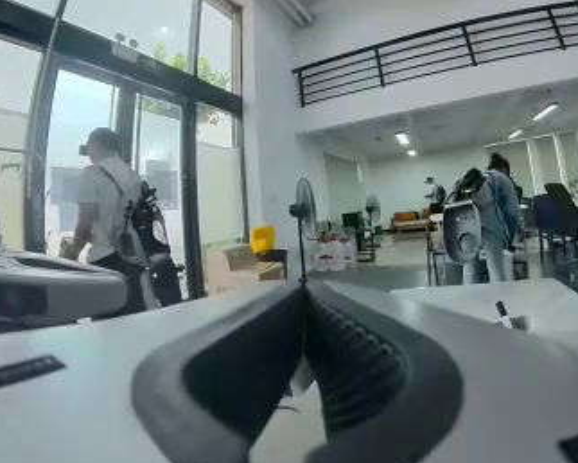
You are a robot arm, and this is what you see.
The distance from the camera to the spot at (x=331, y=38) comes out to 13.0 feet.
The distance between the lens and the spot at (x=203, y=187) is 10.2 feet.
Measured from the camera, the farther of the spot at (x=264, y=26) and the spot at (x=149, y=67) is the spot at (x=264, y=26).
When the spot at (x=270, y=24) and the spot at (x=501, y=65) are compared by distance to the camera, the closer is the spot at (x=501, y=65).
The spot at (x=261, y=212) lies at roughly 11.7 feet from the camera.
